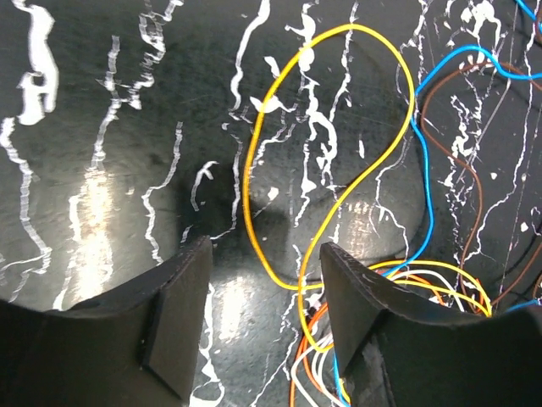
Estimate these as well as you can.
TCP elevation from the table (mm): 37
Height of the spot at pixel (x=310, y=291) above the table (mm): 0
